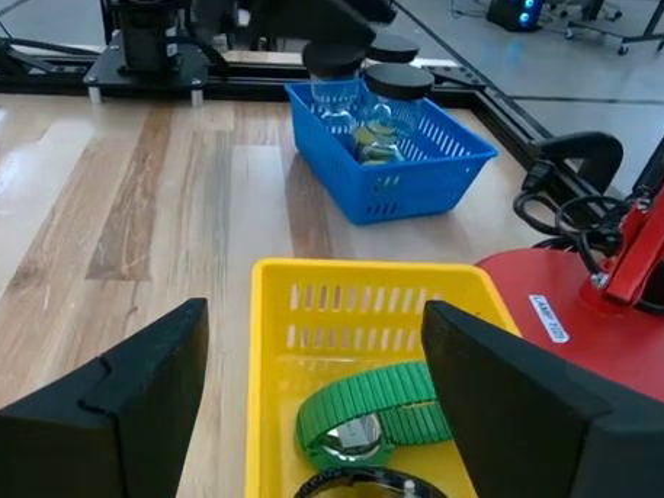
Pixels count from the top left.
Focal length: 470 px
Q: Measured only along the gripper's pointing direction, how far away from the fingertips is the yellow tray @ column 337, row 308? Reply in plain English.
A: Looking down the gripper's axis, the fingertips are behind the yellow tray @ column 337, row 308 by 0.115 metres.
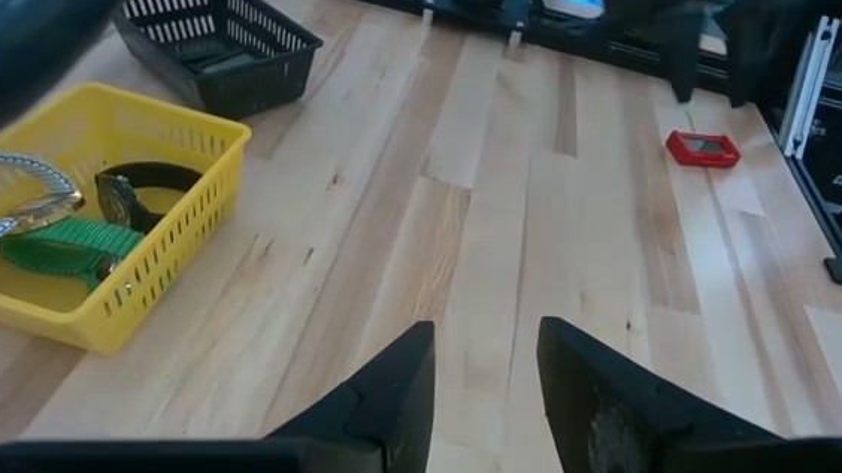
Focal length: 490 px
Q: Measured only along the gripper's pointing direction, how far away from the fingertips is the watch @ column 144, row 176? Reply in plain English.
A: Looking down the gripper's axis, the fingertips are behind the watch @ column 144, row 176 by 0.214 metres.
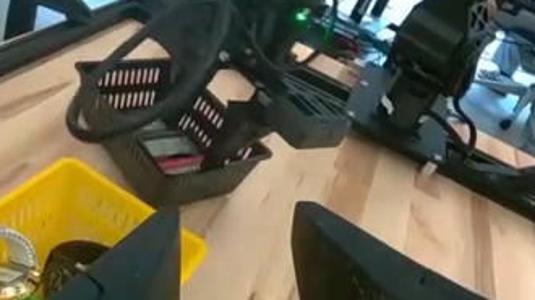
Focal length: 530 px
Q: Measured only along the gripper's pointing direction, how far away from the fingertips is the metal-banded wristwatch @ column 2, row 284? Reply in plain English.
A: Looking down the gripper's axis, the fingertips are behind the metal-banded wristwatch @ column 2, row 284 by 0.140 metres.
